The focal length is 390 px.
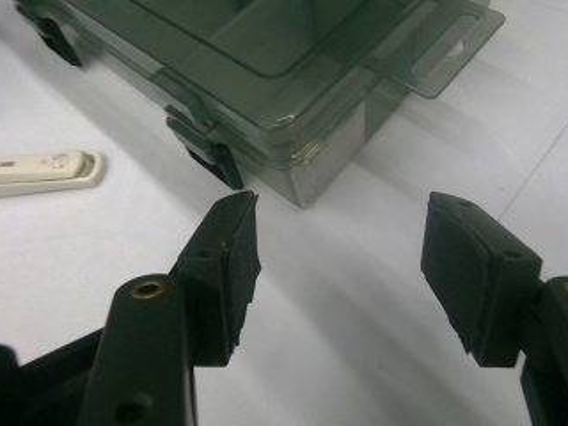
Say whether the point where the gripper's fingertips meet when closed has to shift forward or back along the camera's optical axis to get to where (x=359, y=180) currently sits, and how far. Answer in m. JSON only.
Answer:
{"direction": "forward", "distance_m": 0.030}

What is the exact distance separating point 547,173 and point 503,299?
0.08 m

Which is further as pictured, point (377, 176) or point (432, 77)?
point (377, 176)

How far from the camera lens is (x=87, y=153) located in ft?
0.55

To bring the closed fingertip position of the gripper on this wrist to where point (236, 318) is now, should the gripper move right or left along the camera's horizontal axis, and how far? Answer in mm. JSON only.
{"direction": "left", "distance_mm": 26}

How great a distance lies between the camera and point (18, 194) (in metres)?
0.17

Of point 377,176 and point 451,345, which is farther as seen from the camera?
point 377,176

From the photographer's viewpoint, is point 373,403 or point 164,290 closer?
point 164,290

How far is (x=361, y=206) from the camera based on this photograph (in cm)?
13.7

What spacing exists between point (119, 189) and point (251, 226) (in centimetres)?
9.1

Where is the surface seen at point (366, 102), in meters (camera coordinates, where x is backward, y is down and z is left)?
(-0.121, -0.035, -0.026)

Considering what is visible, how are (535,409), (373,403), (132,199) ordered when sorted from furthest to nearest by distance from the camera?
(132,199), (373,403), (535,409)

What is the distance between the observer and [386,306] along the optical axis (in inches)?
4.74

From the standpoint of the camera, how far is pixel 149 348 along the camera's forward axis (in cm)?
5.6

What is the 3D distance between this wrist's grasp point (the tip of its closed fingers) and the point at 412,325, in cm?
3.7

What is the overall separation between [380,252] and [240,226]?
6.2 centimetres

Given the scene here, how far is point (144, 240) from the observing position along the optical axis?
14.9 centimetres

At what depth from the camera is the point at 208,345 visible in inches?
2.90

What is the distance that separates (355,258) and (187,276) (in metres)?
0.07

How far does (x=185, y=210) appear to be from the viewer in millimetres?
151

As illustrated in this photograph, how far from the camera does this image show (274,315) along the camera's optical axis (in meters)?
0.13

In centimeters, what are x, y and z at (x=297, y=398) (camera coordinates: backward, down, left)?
(-11.5, 5.5, -0.4)

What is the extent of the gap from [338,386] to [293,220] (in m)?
0.06

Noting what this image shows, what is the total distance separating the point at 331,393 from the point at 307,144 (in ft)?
0.24

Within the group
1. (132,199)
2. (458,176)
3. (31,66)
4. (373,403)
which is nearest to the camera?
(373,403)

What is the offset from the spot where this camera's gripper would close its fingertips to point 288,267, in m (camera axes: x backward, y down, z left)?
(-0.021, 0.012, 0.015)

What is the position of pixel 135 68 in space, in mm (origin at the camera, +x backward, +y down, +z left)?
(-139, -51, 52)
